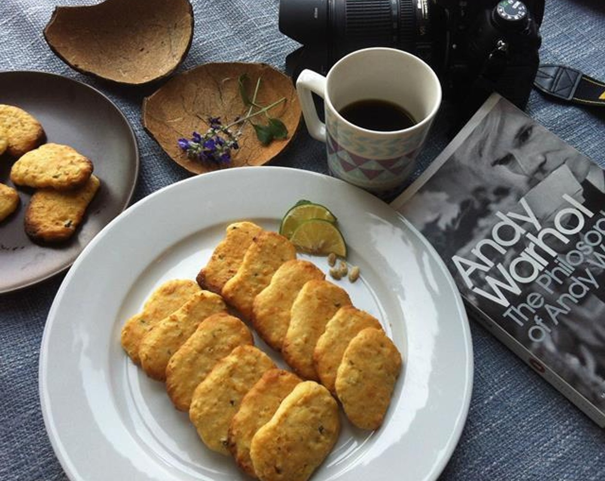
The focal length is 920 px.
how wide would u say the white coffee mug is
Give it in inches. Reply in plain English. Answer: Best guess: 3.6 inches.
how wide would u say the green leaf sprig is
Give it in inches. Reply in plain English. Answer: Best guess: 1.7 inches.
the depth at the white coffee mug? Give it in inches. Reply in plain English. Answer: 24.7 inches or so.
